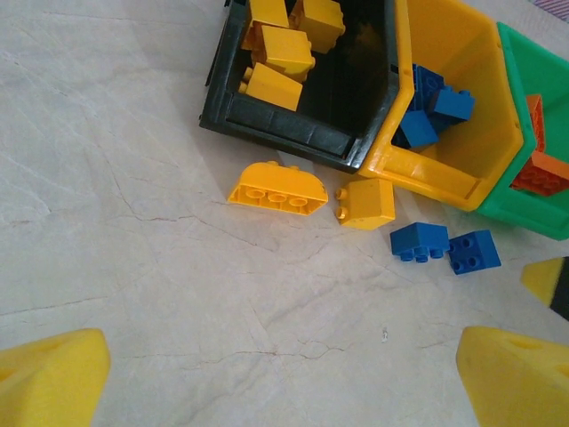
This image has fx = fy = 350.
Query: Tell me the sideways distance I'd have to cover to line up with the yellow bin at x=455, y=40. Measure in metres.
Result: About 0.168 metres to the right.
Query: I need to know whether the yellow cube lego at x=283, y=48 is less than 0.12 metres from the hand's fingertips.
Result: no
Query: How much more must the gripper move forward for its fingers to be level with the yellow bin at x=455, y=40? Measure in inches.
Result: The yellow bin at x=455, y=40 is 11.8 inches ahead.
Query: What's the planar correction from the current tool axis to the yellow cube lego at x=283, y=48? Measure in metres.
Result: Move the gripper 0.003 metres to the right and 0.070 metres up.
